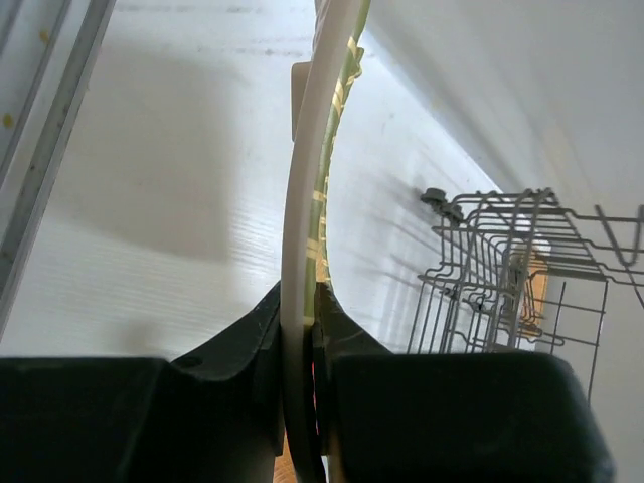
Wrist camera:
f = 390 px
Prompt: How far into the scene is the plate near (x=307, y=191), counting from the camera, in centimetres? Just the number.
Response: 9.1

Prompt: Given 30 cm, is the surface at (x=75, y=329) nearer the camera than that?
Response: yes

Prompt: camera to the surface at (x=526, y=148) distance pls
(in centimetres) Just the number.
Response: 62.1

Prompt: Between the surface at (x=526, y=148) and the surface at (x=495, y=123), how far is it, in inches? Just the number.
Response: 3.7

